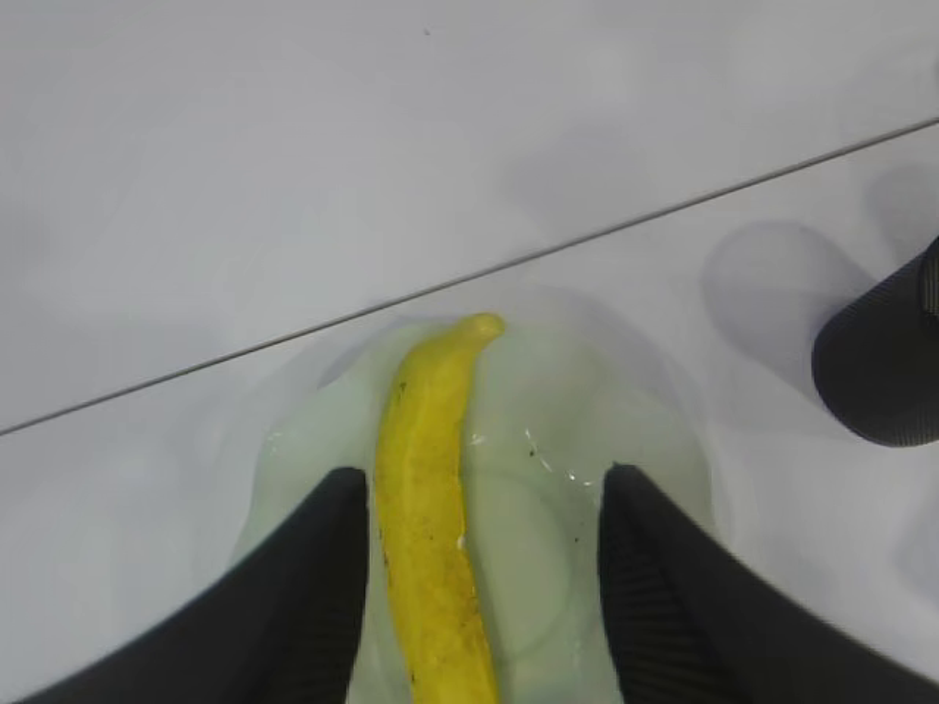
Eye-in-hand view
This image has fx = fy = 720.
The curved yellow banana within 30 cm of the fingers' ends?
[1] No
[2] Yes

2

